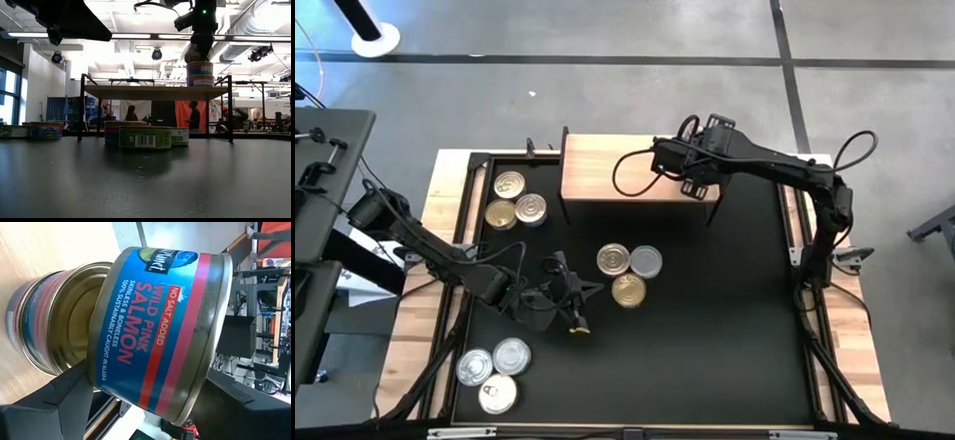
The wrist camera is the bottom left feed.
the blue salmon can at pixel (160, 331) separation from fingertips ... 4 centimeters
